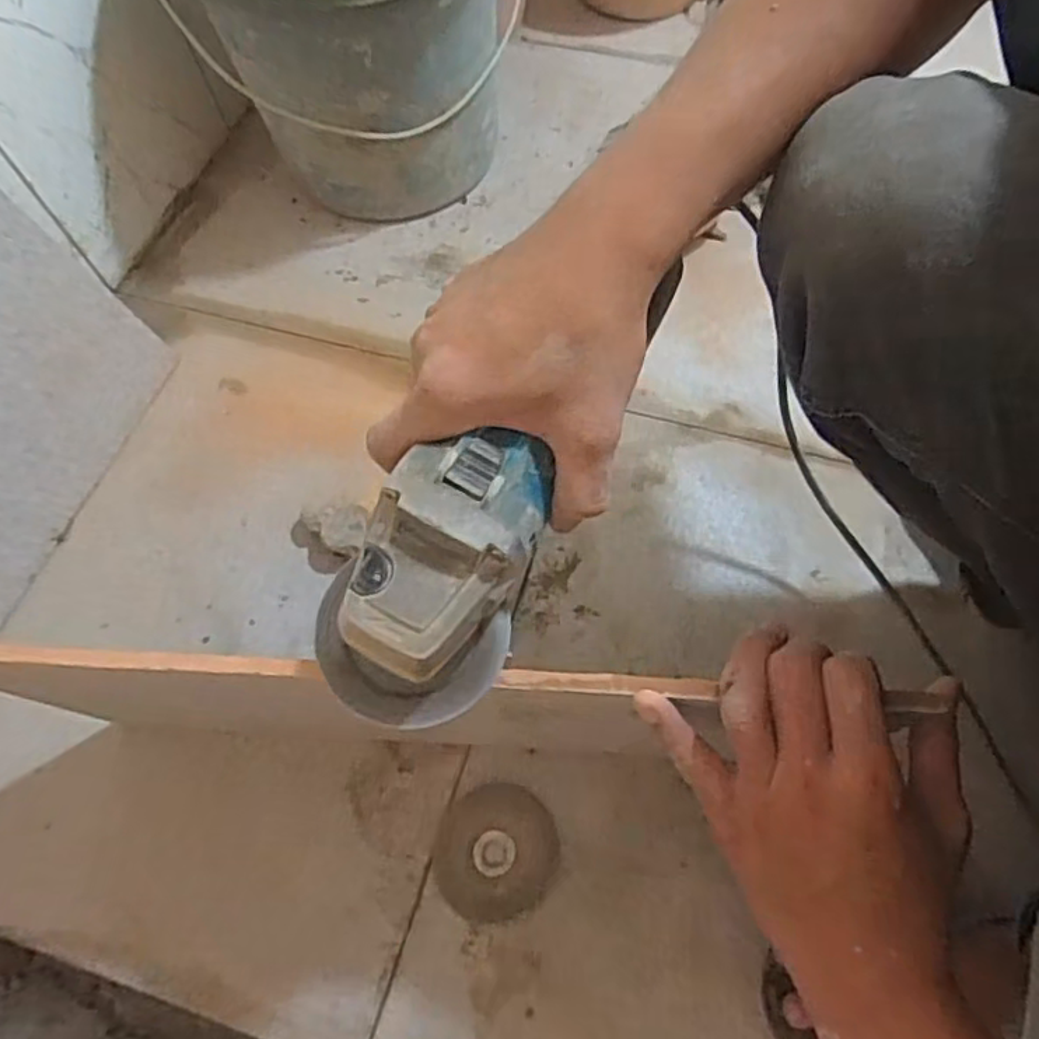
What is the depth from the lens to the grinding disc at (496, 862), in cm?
53.3
